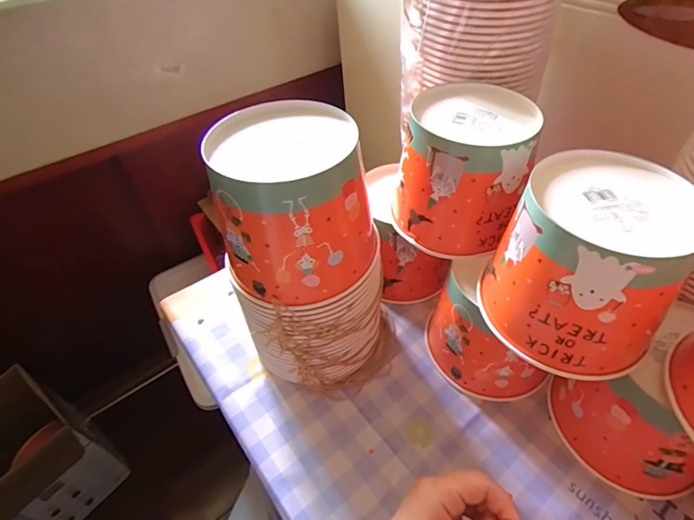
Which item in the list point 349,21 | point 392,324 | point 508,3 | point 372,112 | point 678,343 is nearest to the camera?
point 678,343

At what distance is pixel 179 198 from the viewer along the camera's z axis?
1163mm

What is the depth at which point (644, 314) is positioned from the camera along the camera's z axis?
29.9 centimetres

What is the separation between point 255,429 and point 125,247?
2.848ft

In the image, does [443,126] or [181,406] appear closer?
[443,126]

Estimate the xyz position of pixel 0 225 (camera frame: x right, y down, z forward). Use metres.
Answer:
(-0.665, -0.068, 0.830)

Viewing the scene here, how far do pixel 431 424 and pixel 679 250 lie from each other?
0.31 metres

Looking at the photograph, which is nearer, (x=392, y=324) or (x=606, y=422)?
(x=606, y=422)

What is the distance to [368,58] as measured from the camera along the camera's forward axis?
108.7 centimetres

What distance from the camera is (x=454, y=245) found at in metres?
0.44

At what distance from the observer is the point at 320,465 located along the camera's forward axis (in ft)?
1.46

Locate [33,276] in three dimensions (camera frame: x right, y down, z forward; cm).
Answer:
(-72.9, 3.7, 100.6)

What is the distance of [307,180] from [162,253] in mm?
1071

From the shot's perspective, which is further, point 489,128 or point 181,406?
point 181,406

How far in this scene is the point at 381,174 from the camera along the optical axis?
58.3cm

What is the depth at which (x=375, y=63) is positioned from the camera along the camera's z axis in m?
1.10

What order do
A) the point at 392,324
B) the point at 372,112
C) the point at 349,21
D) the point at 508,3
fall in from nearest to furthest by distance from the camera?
the point at 508,3
the point at 392,324
the point at 349,21
the point at 372,112

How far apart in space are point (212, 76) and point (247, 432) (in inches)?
36.05

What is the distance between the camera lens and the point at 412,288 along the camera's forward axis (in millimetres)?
570

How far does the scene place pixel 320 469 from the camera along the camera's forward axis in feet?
1.45

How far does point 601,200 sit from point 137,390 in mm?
1374

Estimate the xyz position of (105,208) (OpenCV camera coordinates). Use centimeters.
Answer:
(-57.2, -12.4, 100.9)

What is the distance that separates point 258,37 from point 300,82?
157 millimetres
